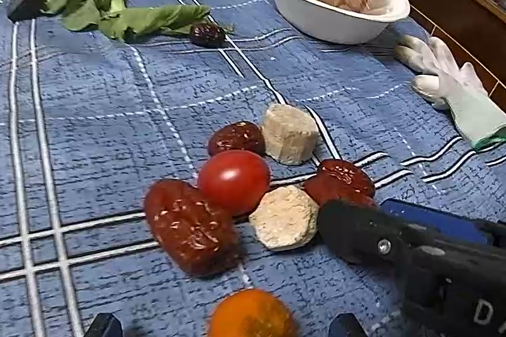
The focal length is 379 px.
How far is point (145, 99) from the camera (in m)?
0.210
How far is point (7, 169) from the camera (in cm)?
15.9
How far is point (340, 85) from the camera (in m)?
0.252
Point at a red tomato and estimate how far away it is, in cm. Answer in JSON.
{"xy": [234, 181], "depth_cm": 15.5}
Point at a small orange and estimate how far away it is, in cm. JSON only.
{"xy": [252, 334], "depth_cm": 11.3}
